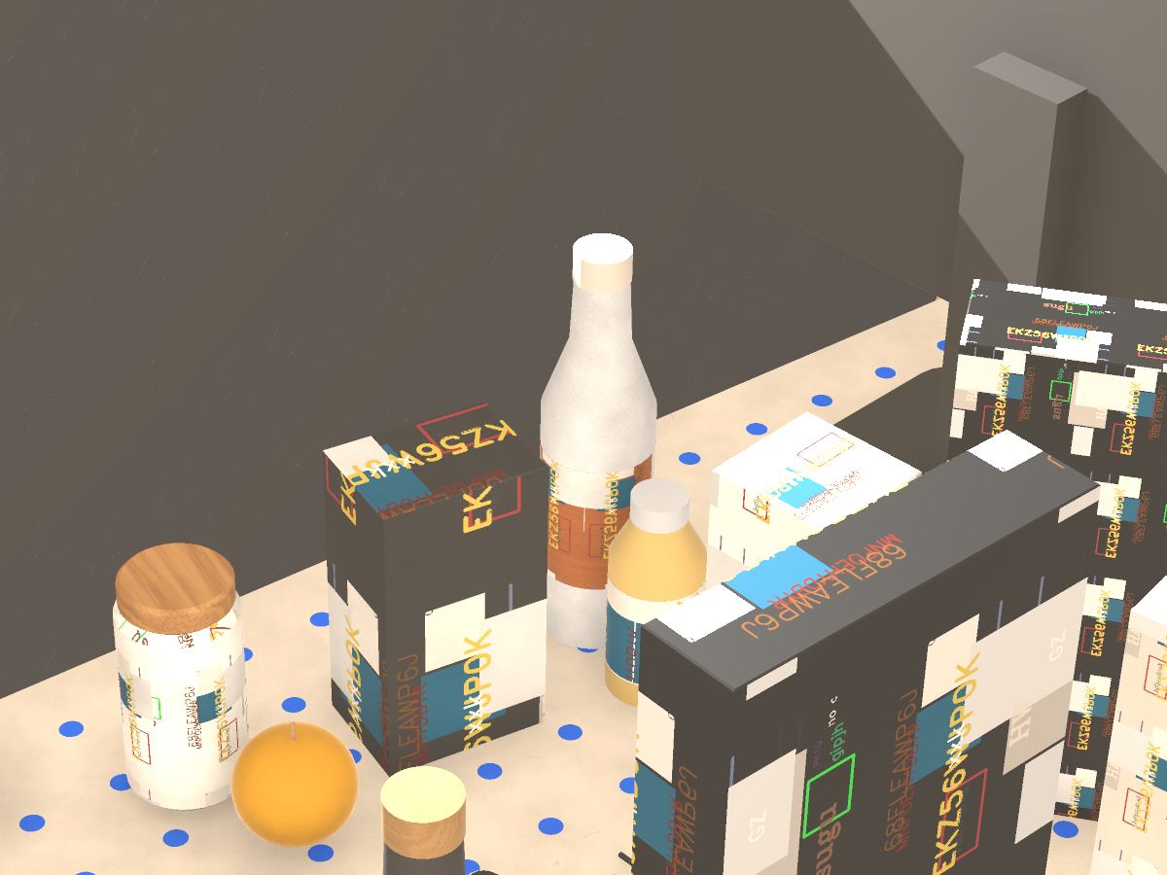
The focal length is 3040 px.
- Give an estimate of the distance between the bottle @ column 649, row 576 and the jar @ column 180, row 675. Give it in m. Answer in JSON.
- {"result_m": 0.24}
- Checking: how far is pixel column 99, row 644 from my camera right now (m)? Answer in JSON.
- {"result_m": 1.85}
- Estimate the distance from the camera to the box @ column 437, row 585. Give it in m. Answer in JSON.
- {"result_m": 1.48}
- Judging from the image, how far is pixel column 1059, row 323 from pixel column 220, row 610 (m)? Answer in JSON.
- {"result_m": 0.42}
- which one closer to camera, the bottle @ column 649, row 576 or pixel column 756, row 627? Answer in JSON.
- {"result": "pixel column 756, row 627"}
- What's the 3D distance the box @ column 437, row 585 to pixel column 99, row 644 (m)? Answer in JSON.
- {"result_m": 0.44}
